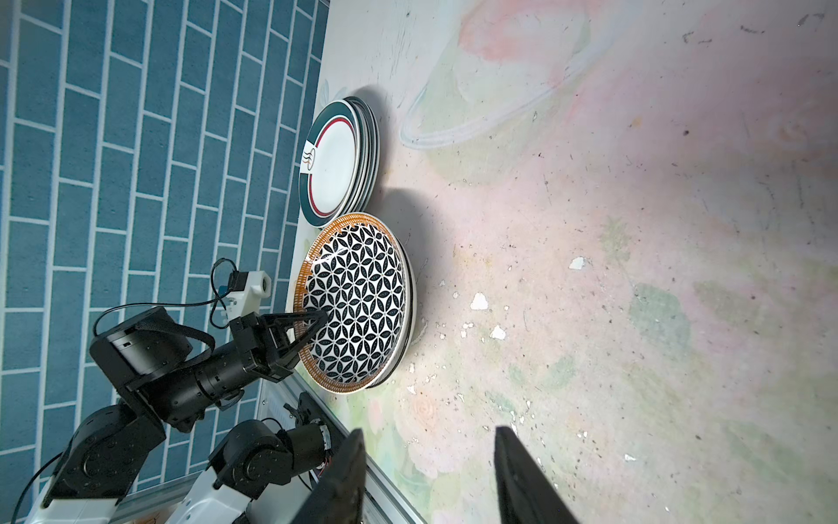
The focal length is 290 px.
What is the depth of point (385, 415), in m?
0.40
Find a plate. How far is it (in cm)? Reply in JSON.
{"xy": [353, 271], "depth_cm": 40.2}
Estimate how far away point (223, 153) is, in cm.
56.5
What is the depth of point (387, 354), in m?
0.34
